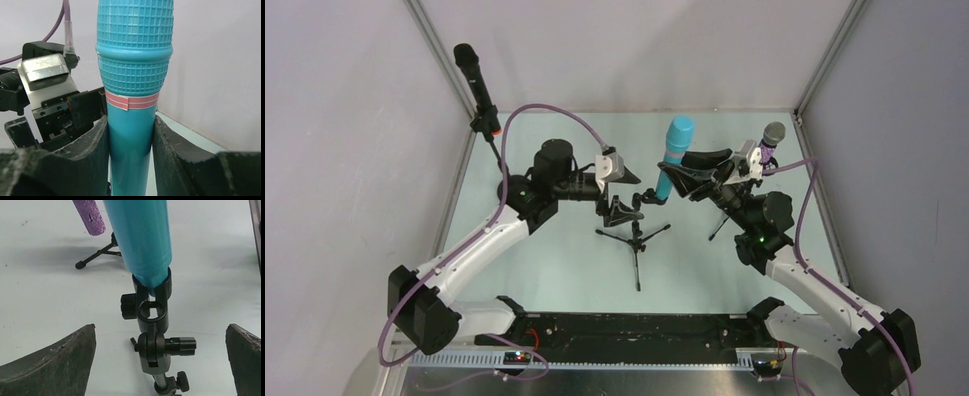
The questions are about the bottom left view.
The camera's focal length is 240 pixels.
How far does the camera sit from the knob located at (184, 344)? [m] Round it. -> 0.15 meters
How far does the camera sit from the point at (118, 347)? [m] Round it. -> 0.44 meters
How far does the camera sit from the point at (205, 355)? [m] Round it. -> 0.40 meters
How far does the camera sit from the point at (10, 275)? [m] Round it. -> 0.57 meters
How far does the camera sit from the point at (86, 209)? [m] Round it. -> 0.45 meters
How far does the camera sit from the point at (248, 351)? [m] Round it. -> 0.10 meters
